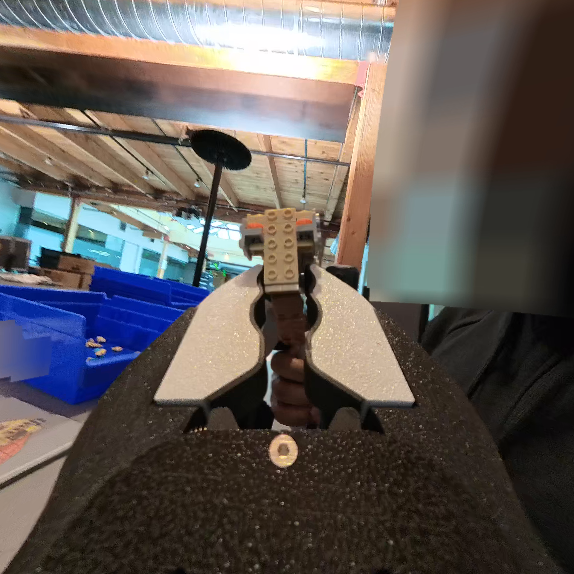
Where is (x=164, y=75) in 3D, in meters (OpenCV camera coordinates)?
(-1.106, -1.913, 2.181)

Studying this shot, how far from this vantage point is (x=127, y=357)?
0.31 m

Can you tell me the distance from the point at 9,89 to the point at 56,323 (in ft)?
12.42

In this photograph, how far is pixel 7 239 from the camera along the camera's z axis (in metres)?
2.19

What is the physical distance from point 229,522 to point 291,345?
0.659ft

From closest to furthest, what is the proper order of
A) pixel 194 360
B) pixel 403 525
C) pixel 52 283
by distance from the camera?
1. pixel 403 525
2. pixel 194 360
3. pixel 52 283

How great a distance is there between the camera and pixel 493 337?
214 millimetres

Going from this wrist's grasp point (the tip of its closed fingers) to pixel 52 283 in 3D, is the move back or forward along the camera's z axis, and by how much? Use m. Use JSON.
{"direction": "forward", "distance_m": 1.888}

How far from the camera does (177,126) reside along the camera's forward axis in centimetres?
375.2

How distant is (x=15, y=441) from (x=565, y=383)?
0.40 metres

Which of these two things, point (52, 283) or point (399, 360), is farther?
point (52, 283)

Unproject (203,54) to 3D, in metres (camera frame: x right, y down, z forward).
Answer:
(-0.700, -1.945, 2.018)

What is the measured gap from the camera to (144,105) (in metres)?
2.21

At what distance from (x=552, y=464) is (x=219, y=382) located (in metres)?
0.18

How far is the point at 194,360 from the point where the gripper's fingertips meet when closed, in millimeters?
82

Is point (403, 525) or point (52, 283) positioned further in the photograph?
point (52, 283)

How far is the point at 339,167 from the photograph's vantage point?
3.80 m

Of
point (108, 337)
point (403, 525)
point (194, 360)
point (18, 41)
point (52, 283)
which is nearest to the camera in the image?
point (403, 525)

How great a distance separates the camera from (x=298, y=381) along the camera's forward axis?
0.23 meters

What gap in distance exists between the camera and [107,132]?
3.70m

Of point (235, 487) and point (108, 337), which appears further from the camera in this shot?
point (108, 337)

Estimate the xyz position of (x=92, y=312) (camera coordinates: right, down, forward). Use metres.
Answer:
(-0.424, 0.056, 0.524)

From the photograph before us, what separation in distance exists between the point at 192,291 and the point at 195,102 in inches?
85.20

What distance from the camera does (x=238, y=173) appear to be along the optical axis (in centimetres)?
499.5

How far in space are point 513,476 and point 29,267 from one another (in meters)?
3.57

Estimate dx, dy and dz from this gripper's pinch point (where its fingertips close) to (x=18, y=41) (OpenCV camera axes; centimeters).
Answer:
(-244.7, -222.9, 205.4)

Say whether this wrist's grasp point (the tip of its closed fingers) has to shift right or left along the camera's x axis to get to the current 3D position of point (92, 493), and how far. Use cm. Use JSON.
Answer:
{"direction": "left", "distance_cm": 3.7}
